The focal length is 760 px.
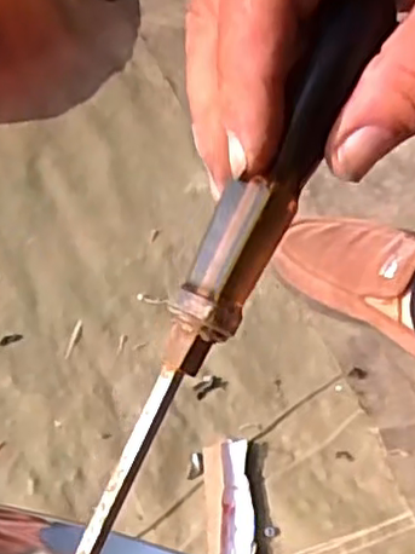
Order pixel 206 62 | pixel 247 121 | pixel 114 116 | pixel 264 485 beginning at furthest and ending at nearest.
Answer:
pixel 114 116, pixel 264 485, pixel 206 62, pixel 247 121

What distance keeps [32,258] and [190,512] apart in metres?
0.30

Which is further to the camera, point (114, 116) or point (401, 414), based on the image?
point (114, 116)

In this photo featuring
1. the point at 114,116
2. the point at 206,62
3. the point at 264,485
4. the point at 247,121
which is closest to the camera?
the point at 247,121

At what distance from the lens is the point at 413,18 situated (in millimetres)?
211

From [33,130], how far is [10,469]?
37.2 cm

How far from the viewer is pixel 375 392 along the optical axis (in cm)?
72.3

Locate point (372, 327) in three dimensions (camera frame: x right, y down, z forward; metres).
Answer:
(0.153, 0.049, 0.741)

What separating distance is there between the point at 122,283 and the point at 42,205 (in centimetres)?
12.8

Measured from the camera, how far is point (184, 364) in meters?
0.21

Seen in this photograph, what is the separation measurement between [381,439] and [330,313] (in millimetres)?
127

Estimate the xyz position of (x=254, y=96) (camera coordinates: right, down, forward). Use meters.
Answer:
(0.011, -0.044, 0.201)

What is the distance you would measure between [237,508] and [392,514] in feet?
0.44

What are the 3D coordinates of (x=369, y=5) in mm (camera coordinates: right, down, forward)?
(41, -69, 216)

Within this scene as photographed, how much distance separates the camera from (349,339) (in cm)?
75.8

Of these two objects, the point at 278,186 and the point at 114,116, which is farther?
the point at 114,116

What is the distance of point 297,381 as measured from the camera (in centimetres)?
71.2

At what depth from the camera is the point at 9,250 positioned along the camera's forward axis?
0.76 metres

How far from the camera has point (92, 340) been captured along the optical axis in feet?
2.37

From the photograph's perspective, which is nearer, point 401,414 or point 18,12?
point 401,414

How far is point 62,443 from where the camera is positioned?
68.1 cm

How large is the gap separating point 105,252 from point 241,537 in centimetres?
31.0

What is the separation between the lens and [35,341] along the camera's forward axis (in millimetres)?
727
